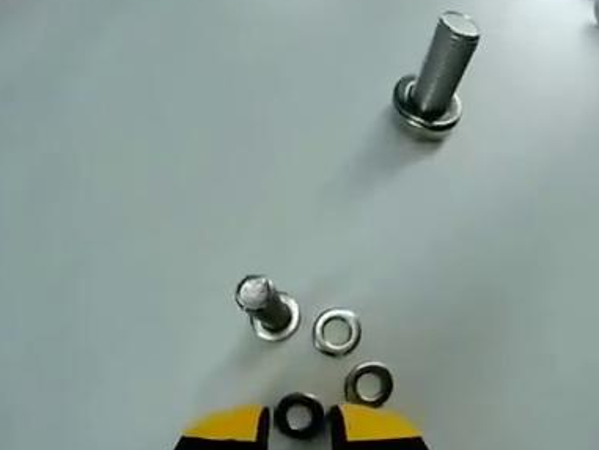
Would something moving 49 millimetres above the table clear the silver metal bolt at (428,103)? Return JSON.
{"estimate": false}
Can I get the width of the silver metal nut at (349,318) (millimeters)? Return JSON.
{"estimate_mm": 19}
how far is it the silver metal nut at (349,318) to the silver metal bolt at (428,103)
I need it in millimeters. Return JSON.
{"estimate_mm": 104}
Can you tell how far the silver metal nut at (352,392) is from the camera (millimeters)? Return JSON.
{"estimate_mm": 121}
